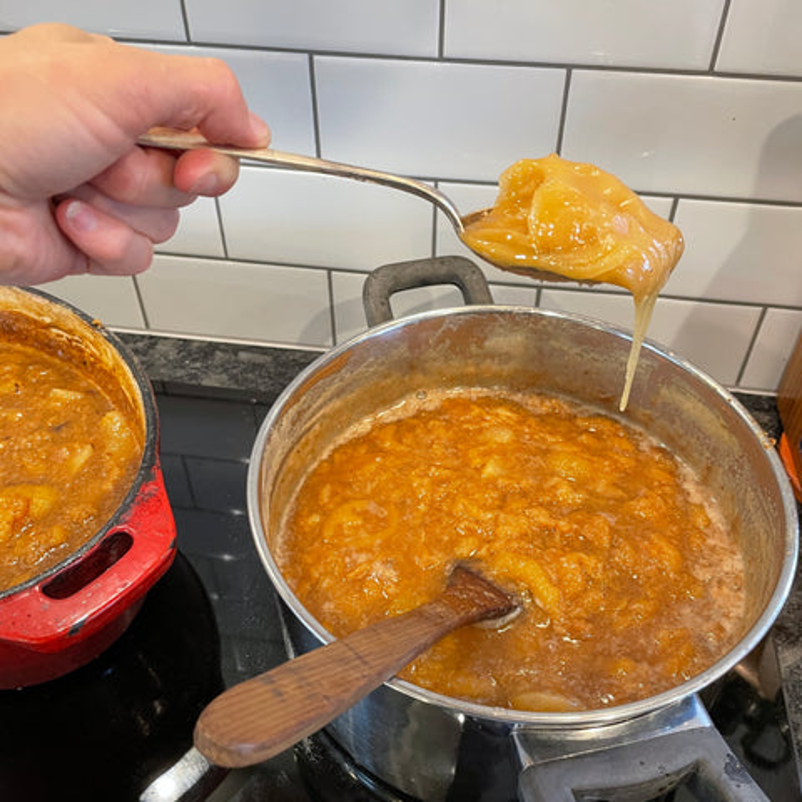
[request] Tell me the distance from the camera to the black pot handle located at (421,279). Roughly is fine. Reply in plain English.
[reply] 79 centimeters or so.
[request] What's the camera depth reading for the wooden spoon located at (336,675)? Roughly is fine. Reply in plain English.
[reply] I'd estimate 55 centimeters.
